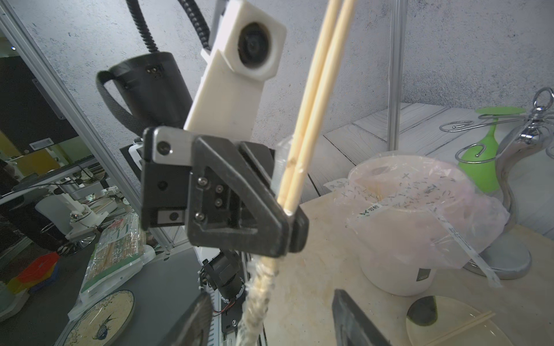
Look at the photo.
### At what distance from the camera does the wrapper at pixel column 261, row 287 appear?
9.4 centimeters

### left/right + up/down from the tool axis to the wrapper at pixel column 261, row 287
0.7 centimeters left, 0.4 centimeters up

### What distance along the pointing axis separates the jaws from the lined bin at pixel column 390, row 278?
22.4 centimeters

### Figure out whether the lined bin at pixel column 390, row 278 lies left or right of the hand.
right

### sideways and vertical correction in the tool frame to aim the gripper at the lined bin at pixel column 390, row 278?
24.5 centimeters right, 26.4 centimeters down

